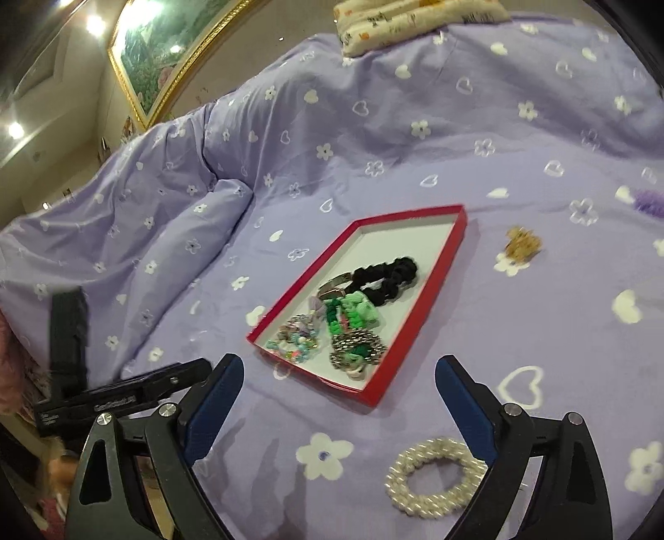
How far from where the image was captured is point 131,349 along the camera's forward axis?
0.49 meters

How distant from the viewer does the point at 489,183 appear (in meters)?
0.35

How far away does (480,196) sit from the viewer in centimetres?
33.6

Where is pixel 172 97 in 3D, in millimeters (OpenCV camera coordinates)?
(-917, -1043, 898)

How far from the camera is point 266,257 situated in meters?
0.55

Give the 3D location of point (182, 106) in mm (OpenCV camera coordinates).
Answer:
(-840, -969, 937)

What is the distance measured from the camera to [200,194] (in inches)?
33.95

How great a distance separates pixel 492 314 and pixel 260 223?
0.65m

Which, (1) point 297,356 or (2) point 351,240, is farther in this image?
(2) point 351,240

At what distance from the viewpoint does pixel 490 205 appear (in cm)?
31.2

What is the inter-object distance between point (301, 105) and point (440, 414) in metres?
0.68

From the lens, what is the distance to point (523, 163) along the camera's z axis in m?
0.33

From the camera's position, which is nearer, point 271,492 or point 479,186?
point 271,492

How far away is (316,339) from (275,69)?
0.79 metres

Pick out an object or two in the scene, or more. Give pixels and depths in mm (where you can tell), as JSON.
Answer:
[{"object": "patterned pillow", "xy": [415, 20]}, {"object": "black scrunchie", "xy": [385, 273], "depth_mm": 306}, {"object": "silver chain", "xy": [356, 349]}, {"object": "gold-framed painting", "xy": [165, 54]}, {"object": "pearl bracelet", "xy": [434, 477]}, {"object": "red-rimmed white tray", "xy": [408, 320], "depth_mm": 213}]

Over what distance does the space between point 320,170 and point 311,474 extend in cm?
61.6

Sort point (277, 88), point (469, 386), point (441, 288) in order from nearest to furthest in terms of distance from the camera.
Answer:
point (469, 386), point (441, 288), point (277, 88)

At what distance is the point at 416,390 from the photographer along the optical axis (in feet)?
0.61
